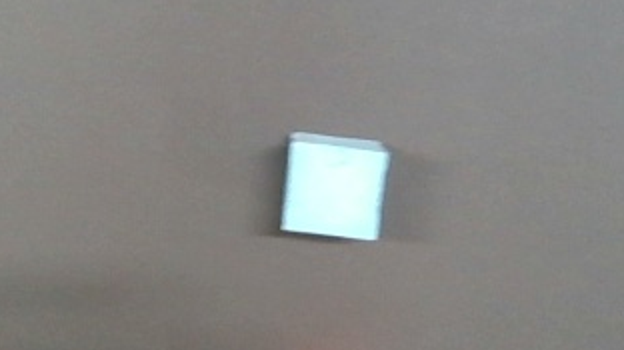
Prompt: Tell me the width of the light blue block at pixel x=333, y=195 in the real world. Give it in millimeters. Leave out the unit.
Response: 64

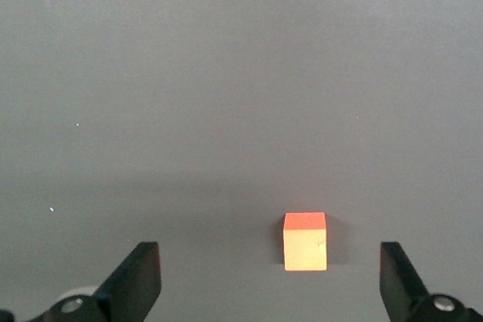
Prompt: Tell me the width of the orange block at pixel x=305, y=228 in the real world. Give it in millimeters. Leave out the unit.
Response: 59

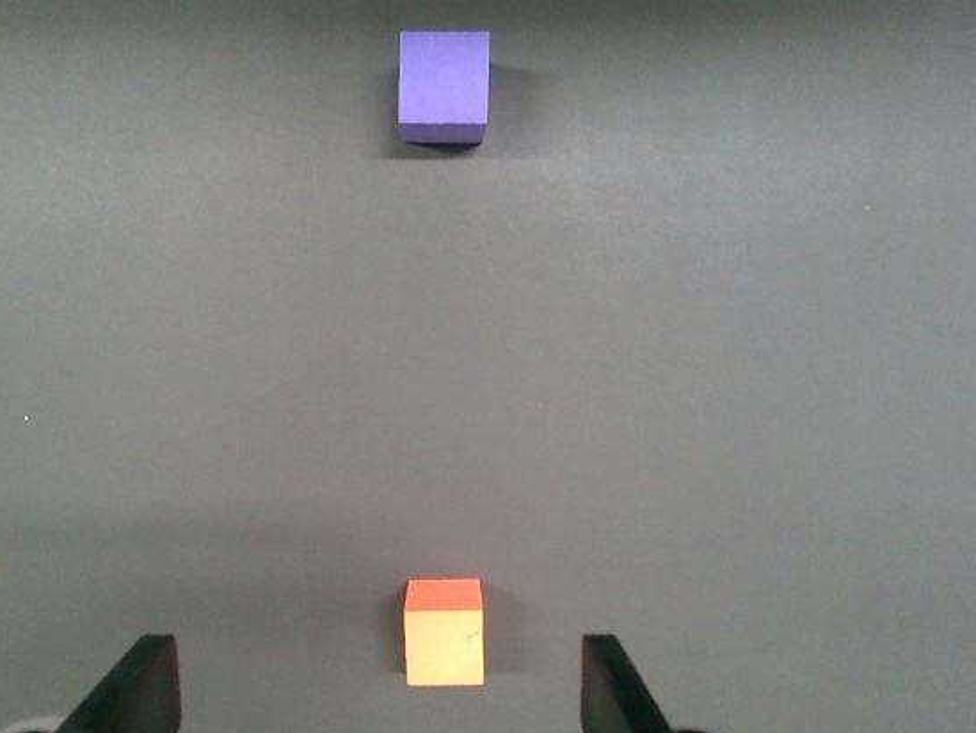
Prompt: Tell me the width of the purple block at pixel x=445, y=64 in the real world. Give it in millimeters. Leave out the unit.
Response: 60

